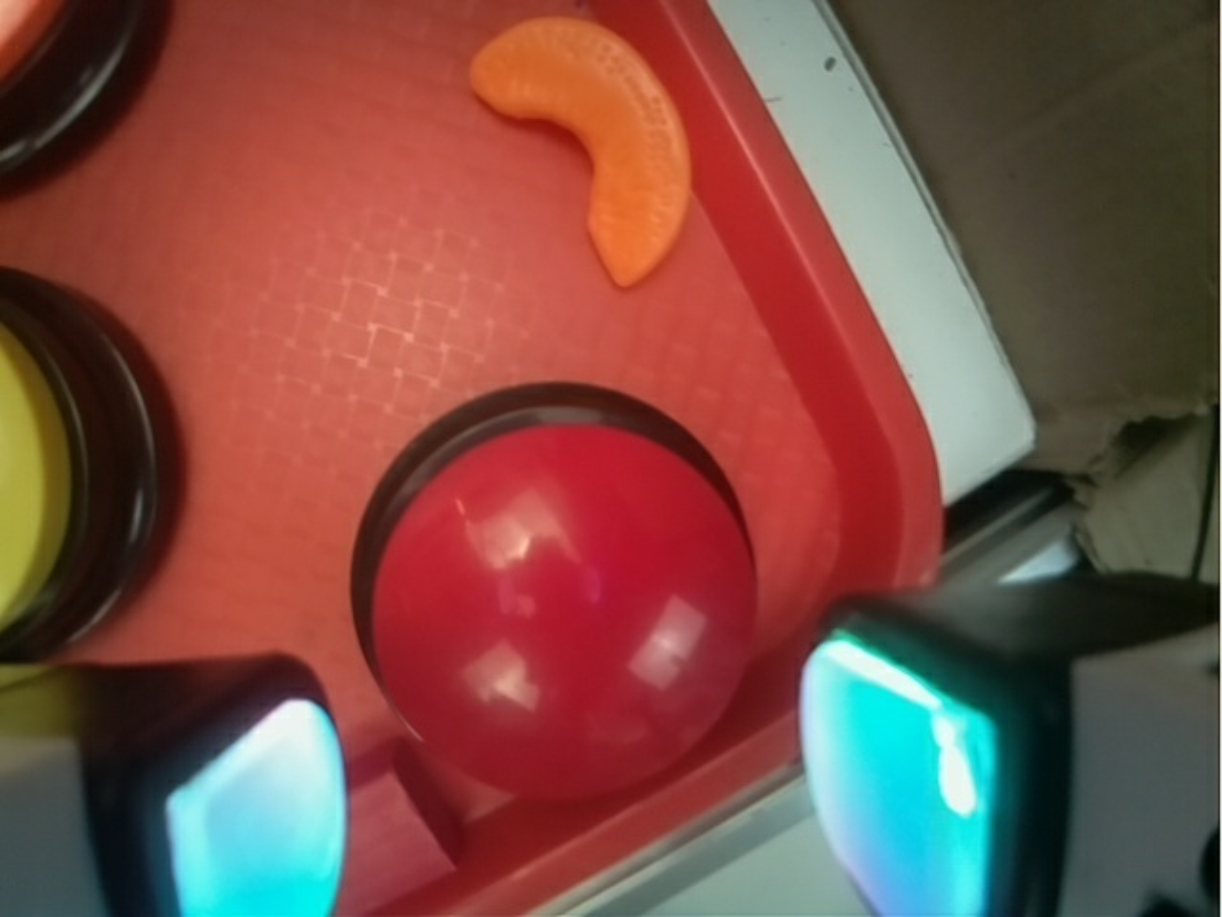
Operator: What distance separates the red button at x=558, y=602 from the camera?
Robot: The depth is 10.8 centimeters.
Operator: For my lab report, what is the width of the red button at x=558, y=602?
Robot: Close to 7.0 centimeters.
